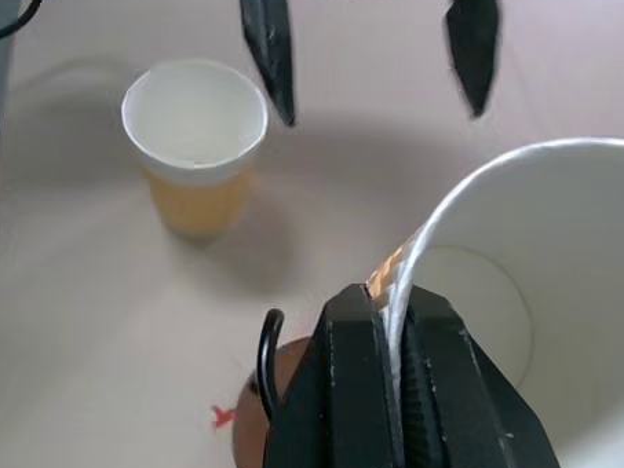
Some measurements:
Relative to the camera, the point at (190, 359) sits at a depth of 30.0 cm.
The point at (152, 230) sits 33.3 cm from the camera.
Relative to the camera, the point at (13, 70) sits at a depth of 37.1 cm.
The point at (203, 328) sits 31.0 cm from the camera.
